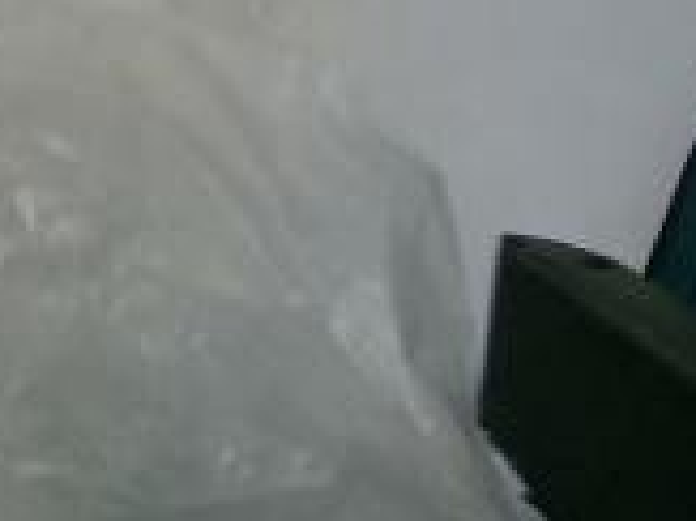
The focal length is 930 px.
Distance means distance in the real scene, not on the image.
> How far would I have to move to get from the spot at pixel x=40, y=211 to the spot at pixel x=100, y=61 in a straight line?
33 mm
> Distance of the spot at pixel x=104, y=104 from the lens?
161 mm
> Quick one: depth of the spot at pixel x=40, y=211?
151 mm
